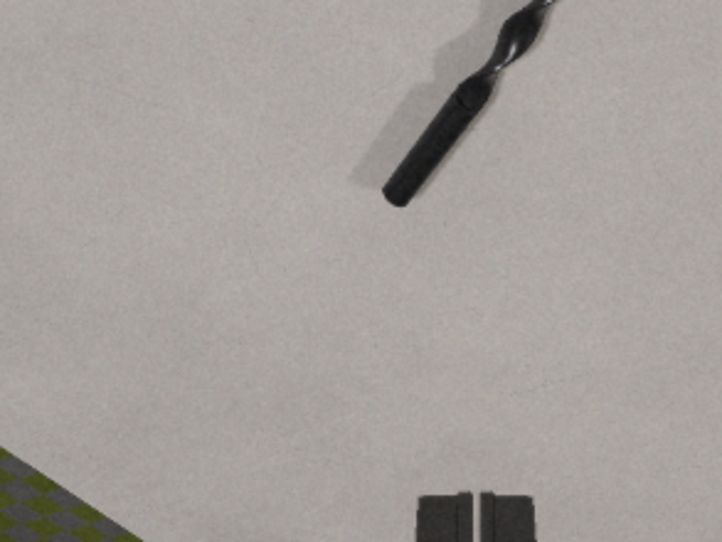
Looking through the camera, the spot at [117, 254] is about 10.8 in away.
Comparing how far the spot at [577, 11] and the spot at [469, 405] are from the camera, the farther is the spot at [469, 405].
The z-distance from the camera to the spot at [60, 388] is 12.5 in.
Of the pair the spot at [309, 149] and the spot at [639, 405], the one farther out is the spot at [639, 405].
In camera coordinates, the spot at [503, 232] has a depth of 10.0 in.
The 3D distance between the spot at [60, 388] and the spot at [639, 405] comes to 6.9 in.
